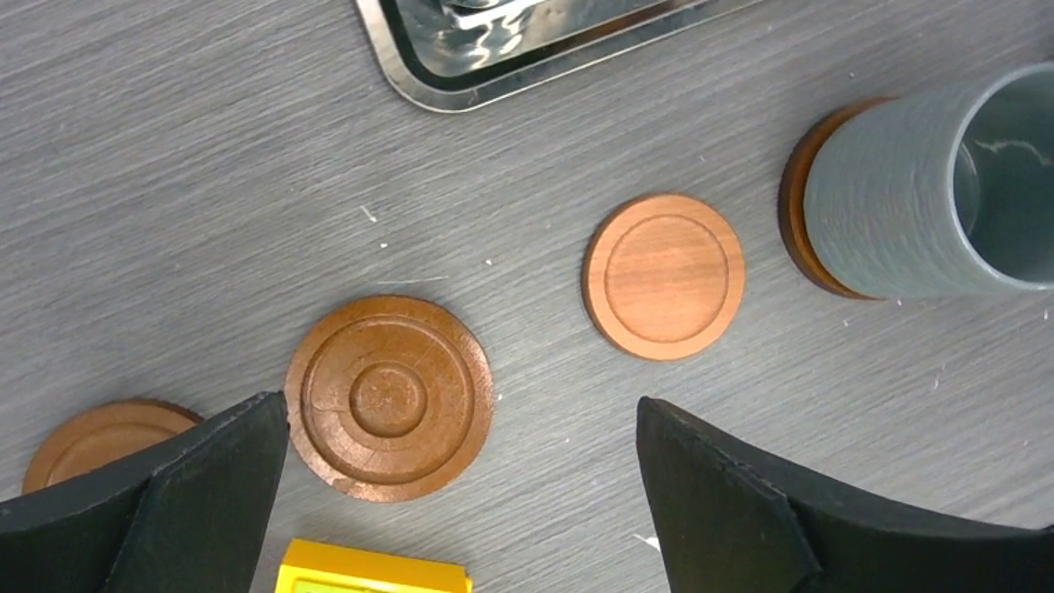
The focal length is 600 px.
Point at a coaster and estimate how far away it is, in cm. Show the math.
Pixel: (390, 386)
Edges: (389, 297), (389, 501)
Span in pixels = 501 - 297 = 204 px
Actual span ~ 10.8 cm
Depth = focal length * actual span / span in pixels = 600 * 10.8 / 204 = 31.8 cm
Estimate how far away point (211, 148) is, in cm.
29.7
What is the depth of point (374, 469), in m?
0.315
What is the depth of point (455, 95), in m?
0.297
